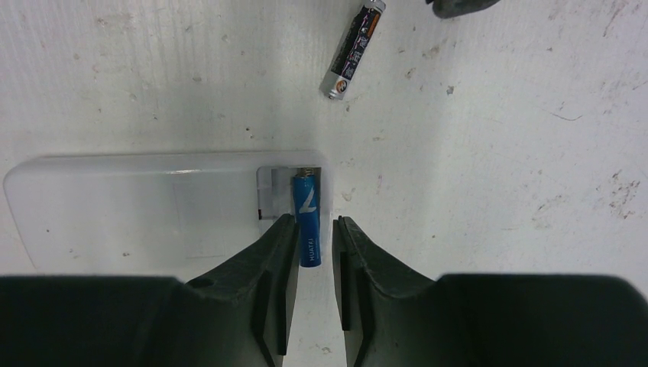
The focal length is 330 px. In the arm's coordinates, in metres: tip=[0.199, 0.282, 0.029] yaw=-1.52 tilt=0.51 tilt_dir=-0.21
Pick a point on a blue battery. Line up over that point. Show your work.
Blue battery: at (304, 187)
Where the gripper would land: (314, 221)
Error right in the image ≈ -0.004 m
Error up in the image ≈ 0.015 m
Image right, in the arm's axes = (cos(yaw), sin(yaw)) = (cos(-1.52), sin(-1.52)) = (0.051, -0.999)
Image up, in the arm's axes = (-sin(yaw), cos(yaw)) = (0.999, 0.051)
Move = error right × image right + error up × image up = -0.004 × (0.051, -0.999) + 0.015 × (0.999, 0.051) = (0.015, 0.005) m
Goal = tip + move = (0.199, 0.282) + (0.015, 0.005) = (0.214, 0.287) m
Length of the move = √(0.015² + 0.005²) = 0.016 m
Lined up already (within 0.02 m)? 0.016 < 0.02, so yes
